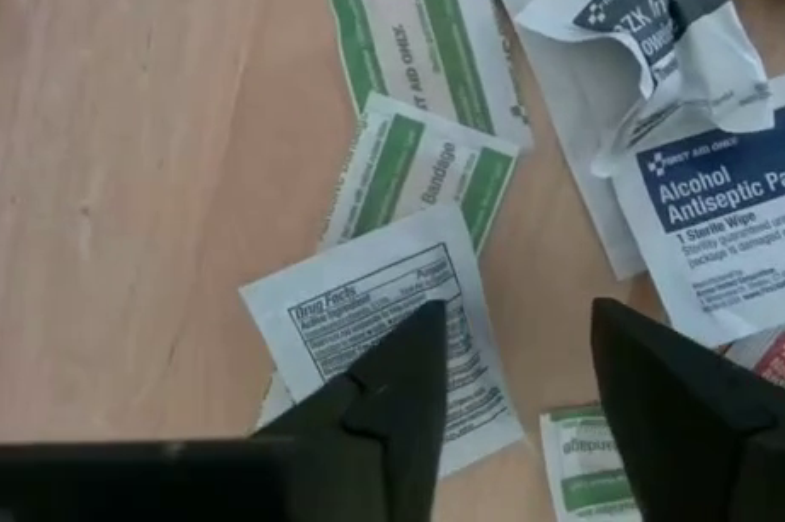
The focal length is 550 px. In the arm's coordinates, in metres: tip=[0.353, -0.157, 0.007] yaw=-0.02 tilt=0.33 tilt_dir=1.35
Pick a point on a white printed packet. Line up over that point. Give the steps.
White printed packet: pixel (423, 48)
Spot straight below the gripper: (507, 307)
Error right in the image ≈ -0.018 m
Error up in the image ≈ 0.056 m
Image right, in the arm's axes = (cos(yaw), sin(yaw)) = (cos(-0.02), sin(-0.02)) = (1.000, -0.020)
Image up, in the arm's axes = (-sin(yaw), cos(yaw)) = (0.020, 1.000)
Move = error right × image right + error up × image up = -0.018 × (1.000, -0.020) + 0.056 × (0.020, 1.000) = (-0.017, 0.056) m
Target = tip + move = (0.353, -0.157) + (-0.017, 0.056) = (0.336, -0.101) m
Distance to move = √((-0.017)² + 0.056²) = 0.059 m
Lined up before moving (within 0.02 m)? 0.059 ≥ 0.02, so no
